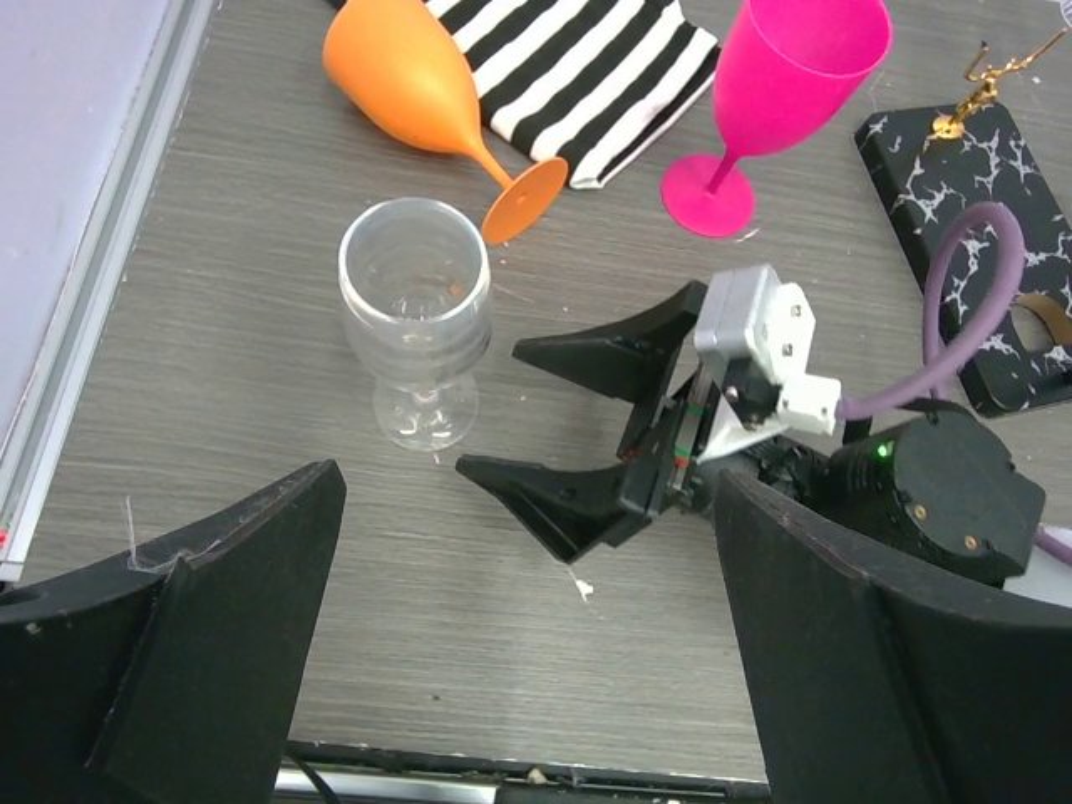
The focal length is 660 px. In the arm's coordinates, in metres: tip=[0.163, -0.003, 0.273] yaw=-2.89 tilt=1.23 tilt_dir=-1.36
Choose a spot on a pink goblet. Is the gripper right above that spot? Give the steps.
Pink goblet: at (779, 57)
Spot straight below the gripper: (476, 578)
Offset right in the picture ~ 0.141 m
Offset up in the picture ~ 0.252 m
Picture right, in the arm's axes = (cos(yaw), sin(yaw)) = (cos(-2.89), sin(-2.89)) = (-0.969, -0.249)
Picture up, in the arm's axes = (-sin(yaw), cos(yaw)) = (0.249, -0.969)
Move = offset right * picture right + offset up * picture up = 0.141 * (-0.969, -0.249) + 0.252 * (0.249, -0.969) = (-0.074, -0.279) m
Target = tip + move = (0.163, -0.003) + (-0.074, -0.279) = (0.089, -0.282) m
Distance to move = sqrt((-0.074)**2 + (-0.279)**2) = 0.289 m
Lined up (within 0.02 m)? 0.289 >= 0.02, so no
